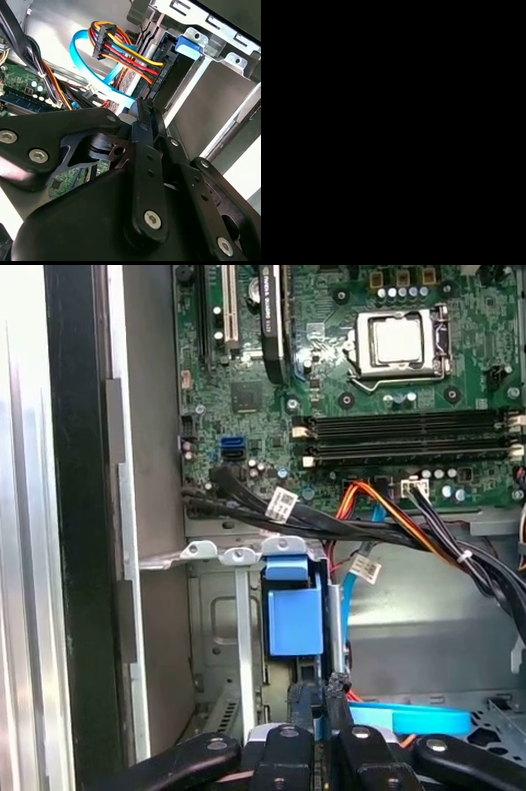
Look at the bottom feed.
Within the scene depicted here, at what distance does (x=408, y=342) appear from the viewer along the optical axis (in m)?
0.299

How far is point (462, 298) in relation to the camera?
29.9 centimetres

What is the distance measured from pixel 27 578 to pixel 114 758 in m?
0.233

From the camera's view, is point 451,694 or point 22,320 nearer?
point 451,694

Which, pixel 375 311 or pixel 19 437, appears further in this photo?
pixel 19 437

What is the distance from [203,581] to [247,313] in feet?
0.649

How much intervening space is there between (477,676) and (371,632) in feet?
0.288

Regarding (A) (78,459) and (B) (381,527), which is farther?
(B) (381,527)

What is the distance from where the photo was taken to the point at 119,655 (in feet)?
0.538

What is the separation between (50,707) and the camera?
0.351 m

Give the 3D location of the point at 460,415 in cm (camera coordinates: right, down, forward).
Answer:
(13.8, -7.8, 29.4)

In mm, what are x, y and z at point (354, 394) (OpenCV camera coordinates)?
(66, -96, 307)

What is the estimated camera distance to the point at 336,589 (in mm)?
183

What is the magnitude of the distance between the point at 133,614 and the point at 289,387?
8.16 inches

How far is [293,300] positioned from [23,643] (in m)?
0.333

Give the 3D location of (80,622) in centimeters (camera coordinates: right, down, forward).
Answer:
(-6.7, 3.4, 16.2)

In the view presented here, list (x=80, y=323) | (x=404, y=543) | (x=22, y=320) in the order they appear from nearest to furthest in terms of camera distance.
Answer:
(x=80, y=323) → (x=404, y=543) → (x=22, y=320)

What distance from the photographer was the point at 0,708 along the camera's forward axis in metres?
0.354

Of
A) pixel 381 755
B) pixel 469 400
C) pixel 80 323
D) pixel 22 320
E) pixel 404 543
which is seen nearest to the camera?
pixel 381 755

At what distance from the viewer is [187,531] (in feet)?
1.063

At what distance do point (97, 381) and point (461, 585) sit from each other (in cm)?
28.0

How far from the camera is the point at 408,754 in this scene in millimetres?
106

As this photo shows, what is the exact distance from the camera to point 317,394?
309 millimetres
